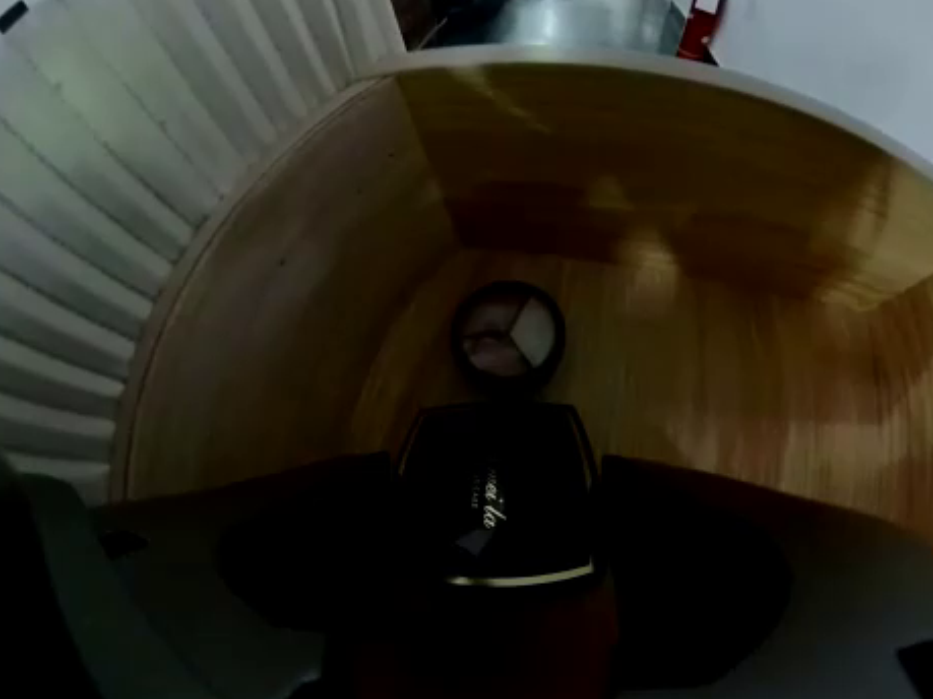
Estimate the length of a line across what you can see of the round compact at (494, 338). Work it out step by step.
Real size ≈ 5.1 cm
Endpoints: (452, 338), (564, 338)
Size in the image = 564 - 452 = 112 px
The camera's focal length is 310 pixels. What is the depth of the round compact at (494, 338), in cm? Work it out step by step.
Depth = focal length · real size / size in the image = 310 · 5.1 / 112 = 14.1 cm
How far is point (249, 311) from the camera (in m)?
0.08
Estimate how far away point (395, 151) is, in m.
0.10
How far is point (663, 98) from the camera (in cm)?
7.1
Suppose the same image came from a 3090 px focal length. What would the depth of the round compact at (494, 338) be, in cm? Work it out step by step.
Depth = focal length · real size / size in the image = 3090 · 5.1 / 112 = 140.7 cm
